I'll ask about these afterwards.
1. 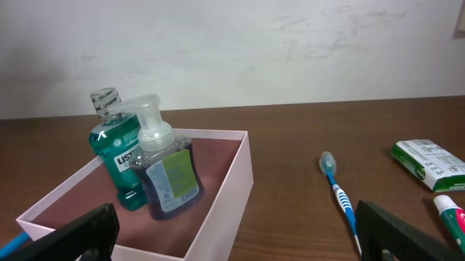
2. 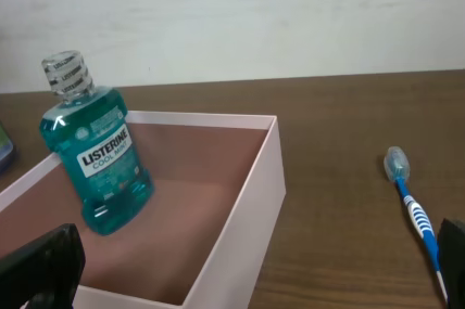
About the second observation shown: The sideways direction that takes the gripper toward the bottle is left.
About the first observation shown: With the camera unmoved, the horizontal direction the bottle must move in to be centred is right.
